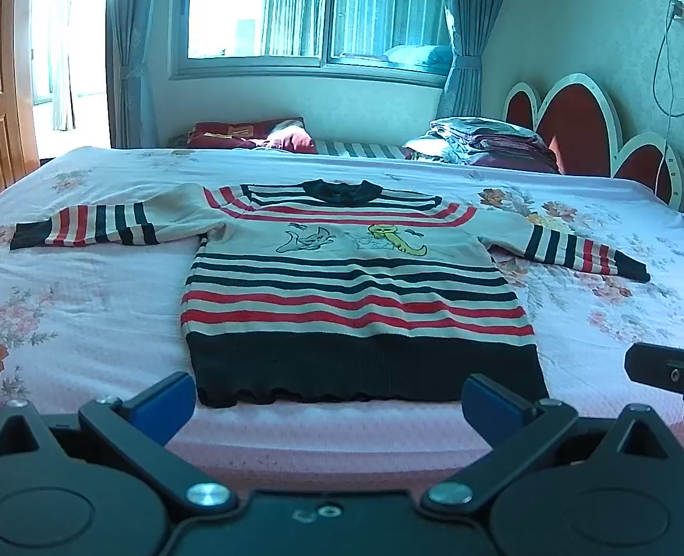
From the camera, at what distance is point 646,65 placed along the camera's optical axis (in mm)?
1202

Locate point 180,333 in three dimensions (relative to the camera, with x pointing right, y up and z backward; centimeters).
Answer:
(-17.7, -6.1, -42.6)

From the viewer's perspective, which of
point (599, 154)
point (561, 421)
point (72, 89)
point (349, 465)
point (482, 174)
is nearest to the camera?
point (561, 421)

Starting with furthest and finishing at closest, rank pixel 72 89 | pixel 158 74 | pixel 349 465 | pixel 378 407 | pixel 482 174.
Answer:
1. pixel 72 89
2. pixel 158 74
3. pixel 482 174
4. pixel 378 407
5. pixel 349 465

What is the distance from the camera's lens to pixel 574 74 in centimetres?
159.8

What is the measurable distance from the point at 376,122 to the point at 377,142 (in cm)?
12.1

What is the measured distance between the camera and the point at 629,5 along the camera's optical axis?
3.915 ft

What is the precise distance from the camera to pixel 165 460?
0.068 m

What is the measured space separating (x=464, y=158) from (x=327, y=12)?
4.338 feet

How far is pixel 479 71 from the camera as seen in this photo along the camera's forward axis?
7.085 ft

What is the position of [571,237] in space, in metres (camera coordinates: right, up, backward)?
(0.468, 0.083, -0.744)

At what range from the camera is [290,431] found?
1.112ft

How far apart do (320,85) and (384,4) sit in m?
0.671

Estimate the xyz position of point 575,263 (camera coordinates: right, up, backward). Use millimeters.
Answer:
(424, 27, -660)

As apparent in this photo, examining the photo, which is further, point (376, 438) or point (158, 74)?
point (158, 74)

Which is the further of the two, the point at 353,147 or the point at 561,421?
the point at 353,147

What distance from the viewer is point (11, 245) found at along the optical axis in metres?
0.516

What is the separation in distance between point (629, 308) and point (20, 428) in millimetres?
730

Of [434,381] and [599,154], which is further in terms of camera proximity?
[599,154]

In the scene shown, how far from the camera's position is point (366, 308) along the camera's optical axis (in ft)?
1.606

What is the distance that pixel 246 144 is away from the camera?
1.854 m

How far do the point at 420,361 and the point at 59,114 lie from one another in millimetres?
4432

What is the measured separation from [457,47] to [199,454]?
2451mm
